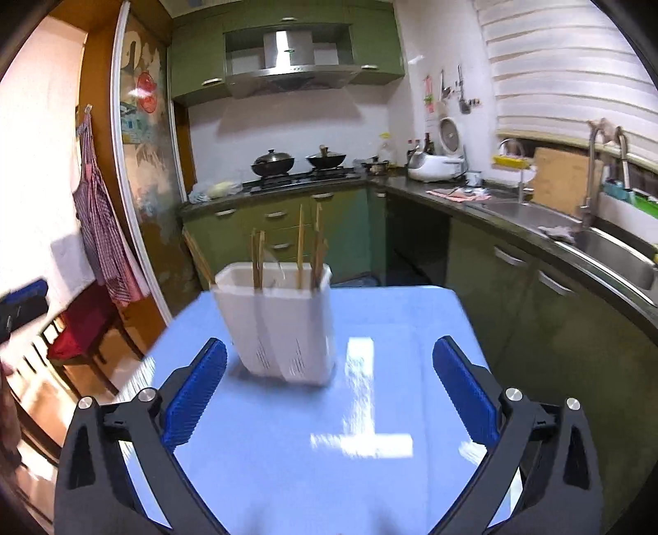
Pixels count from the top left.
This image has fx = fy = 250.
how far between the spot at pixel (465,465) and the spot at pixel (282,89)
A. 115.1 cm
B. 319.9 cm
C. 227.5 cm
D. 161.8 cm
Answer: C.
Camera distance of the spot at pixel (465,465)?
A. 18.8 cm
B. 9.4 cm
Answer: A.
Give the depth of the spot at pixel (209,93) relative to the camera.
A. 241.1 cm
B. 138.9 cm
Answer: B.
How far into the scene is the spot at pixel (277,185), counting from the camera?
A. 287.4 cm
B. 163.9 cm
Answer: B.
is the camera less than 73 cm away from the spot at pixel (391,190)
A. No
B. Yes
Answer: A.
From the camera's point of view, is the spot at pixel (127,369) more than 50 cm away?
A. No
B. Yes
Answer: B.
